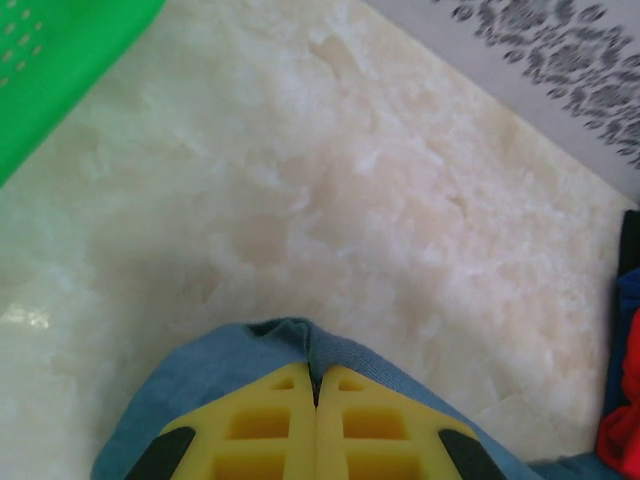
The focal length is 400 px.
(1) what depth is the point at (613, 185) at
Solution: Estimated at 44.6 cm.
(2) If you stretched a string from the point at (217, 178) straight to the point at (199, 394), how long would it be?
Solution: It's about 12.0 cm.
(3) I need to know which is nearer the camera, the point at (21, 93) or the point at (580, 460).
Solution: The closer one is the point at (21, 93).
